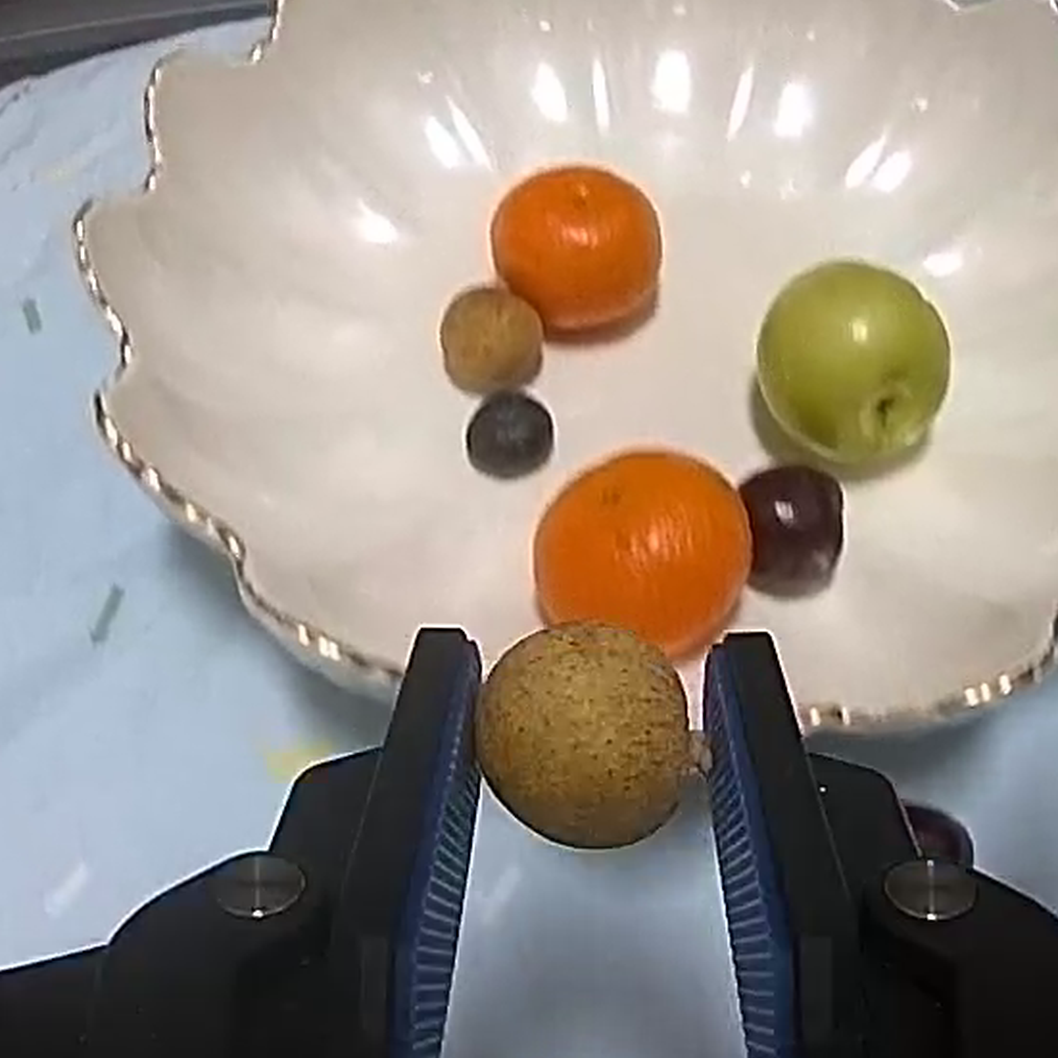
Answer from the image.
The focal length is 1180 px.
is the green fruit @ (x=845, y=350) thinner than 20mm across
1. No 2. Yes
1
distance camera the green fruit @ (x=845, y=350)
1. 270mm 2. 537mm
1
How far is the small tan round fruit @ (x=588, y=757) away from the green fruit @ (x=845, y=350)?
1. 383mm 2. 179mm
2
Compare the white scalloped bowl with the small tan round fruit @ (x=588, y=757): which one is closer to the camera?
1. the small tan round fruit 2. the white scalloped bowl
1
